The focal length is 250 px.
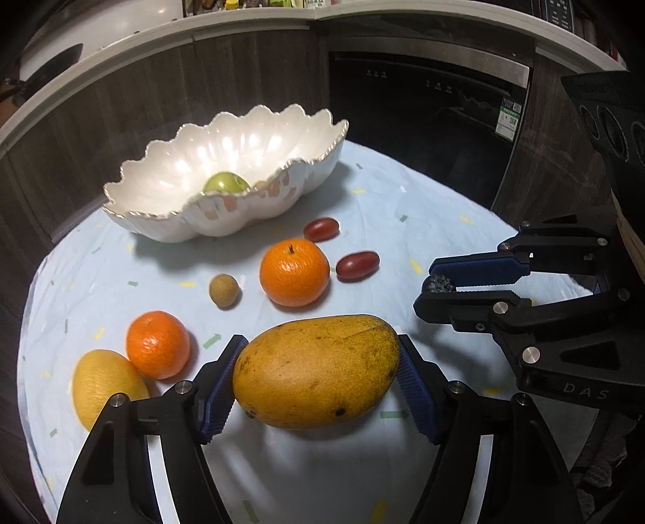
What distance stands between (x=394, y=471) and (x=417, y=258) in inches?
6.11

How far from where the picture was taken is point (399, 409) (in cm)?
11.8

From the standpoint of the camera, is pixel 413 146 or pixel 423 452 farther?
pixel 413 146

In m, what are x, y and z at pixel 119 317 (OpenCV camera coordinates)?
(-0.172, 0.037, 0.160)

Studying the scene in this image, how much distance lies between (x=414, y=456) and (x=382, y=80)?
72.3 cm

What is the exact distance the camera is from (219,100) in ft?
1.695

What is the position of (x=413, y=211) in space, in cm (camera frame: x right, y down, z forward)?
(9.3, -6.2, 22.8)

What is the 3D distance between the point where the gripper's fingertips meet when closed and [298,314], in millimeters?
37

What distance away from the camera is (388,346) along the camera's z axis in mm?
98

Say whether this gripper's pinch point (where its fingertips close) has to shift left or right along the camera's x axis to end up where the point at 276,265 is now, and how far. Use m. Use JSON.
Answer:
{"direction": "left", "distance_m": 0.026}

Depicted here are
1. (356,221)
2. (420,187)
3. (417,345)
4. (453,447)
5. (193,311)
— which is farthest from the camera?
(420,187)

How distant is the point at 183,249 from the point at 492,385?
0.275m

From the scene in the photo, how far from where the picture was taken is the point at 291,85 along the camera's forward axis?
1.975ft

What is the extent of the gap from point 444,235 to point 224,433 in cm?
23.0

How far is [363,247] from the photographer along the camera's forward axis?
0.659ft

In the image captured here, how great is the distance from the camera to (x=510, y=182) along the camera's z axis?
0.381 meters

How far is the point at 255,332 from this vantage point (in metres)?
0.156

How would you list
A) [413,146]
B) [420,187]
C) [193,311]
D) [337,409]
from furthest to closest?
[413,146] → [420,187] → [193,311] → [337,409]

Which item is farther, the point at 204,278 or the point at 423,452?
the point at 204,278

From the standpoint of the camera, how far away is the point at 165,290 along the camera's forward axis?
0.588 feet

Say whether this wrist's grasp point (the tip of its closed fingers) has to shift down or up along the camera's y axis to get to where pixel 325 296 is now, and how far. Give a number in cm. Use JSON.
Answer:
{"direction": "up", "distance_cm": 2.0}

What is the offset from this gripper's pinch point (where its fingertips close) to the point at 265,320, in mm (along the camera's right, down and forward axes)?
(-36, -4, 31)

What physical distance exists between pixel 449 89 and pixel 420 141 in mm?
171

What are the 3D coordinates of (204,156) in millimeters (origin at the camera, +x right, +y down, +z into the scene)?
(-172, -177, 311)

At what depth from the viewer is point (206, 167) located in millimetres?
308

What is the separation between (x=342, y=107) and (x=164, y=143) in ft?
1.930
